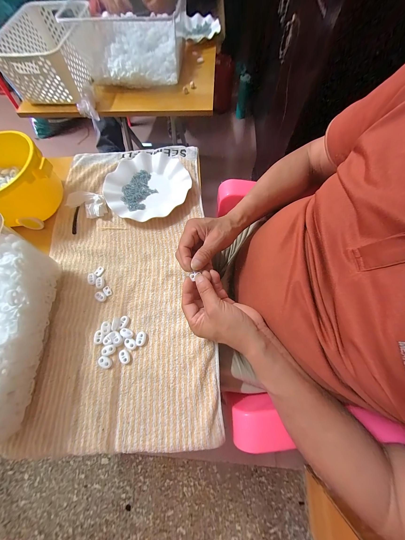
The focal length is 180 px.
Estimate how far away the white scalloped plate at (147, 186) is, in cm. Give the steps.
Endpoints: (102, 186), (191, 186)
True size ≈ 20.2 cm
Apparent size = 191 - 102 = 89 px
Distance = focal length * true size / apparent size = 180 * 20.2 / 89 = 40.9 cm
